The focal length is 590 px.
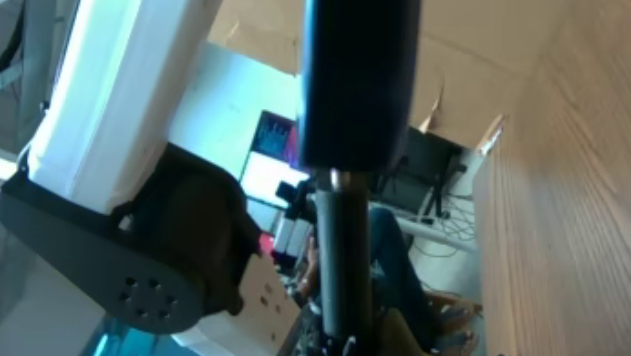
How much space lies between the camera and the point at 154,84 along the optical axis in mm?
279

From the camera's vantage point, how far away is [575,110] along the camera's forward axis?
2.113 ft

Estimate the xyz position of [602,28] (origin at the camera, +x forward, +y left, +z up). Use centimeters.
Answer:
(64.7, -33.4, 17.3)

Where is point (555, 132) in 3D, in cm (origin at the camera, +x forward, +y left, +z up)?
(67.3, -28.3, 5.3)

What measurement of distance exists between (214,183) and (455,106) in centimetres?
57.9

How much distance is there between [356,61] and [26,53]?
3711 mm

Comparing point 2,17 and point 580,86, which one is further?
point 2,17

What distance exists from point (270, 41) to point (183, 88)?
2.042 feet

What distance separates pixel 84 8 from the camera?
26.6cm

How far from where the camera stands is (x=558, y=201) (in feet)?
2.003

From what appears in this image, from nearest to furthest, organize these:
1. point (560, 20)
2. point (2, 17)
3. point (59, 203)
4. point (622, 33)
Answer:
point (59, 203) → point (622, 33) → point (560, 20) → point (2, 17)

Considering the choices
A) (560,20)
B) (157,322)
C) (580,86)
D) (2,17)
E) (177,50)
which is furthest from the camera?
(2,17)

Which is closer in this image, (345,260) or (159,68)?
(345,260)

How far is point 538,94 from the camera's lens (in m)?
0.764

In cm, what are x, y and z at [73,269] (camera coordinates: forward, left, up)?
(33.8, 12.9, -4.8)

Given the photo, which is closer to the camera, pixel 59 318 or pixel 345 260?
pixel 345 260

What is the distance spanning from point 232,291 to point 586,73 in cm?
49.2

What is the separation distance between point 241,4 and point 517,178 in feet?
1.527

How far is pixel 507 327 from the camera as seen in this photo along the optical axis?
626 mm

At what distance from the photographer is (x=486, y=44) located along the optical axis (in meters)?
0.815

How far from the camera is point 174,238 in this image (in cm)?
34.1

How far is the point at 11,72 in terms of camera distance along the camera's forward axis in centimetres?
333.5

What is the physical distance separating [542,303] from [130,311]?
39.4 centimetres
